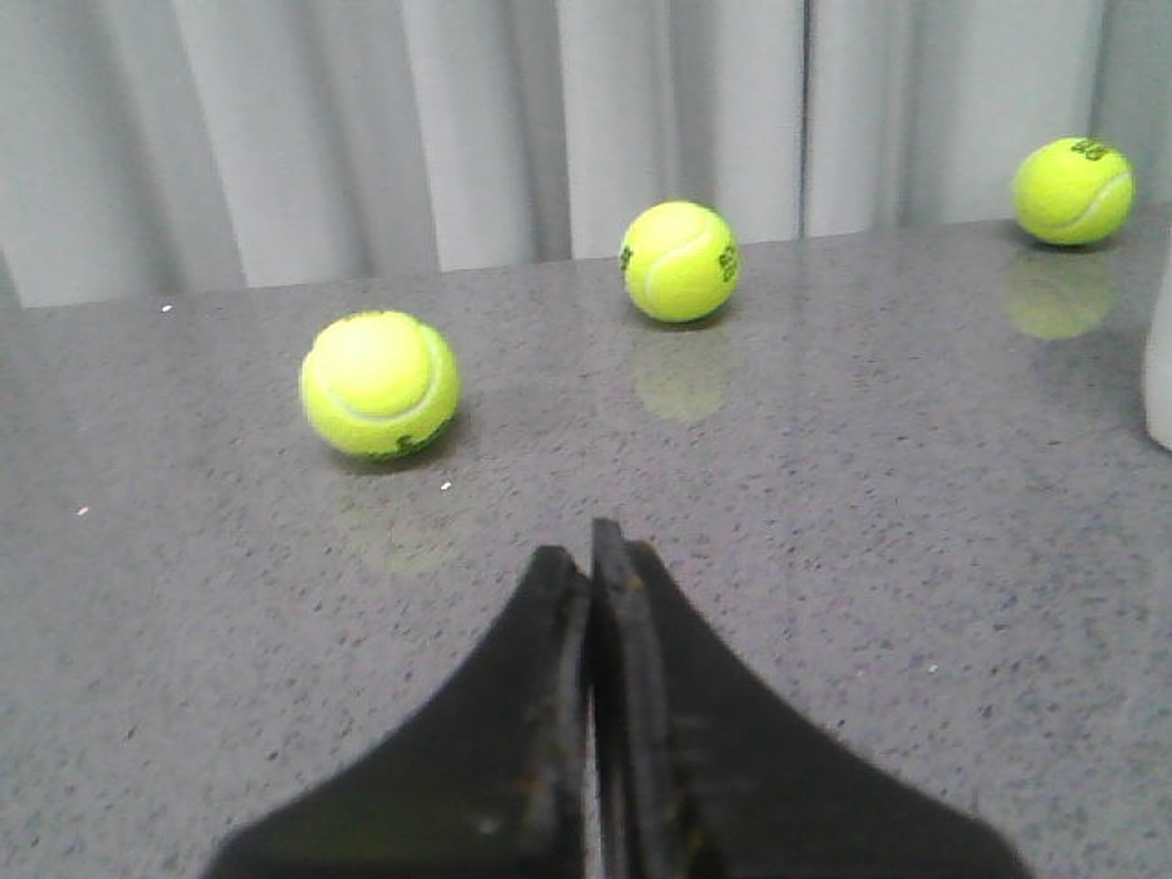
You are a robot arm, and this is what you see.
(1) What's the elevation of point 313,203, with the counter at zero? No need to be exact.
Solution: It's 0.06 meters up.
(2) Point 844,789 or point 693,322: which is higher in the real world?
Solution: Point 844,789 is higher.
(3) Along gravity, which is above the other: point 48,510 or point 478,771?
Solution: Point 478,771 is higher.
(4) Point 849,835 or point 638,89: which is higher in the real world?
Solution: Point 849,835 is higher.
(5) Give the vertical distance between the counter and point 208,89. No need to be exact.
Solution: Its height is 0.14 meters.
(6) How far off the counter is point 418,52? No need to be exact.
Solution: It's 0.15 meters up.
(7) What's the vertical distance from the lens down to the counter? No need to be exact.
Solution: It's 0.21 meters up.
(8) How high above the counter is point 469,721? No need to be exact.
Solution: Its height is 0.15 meters.
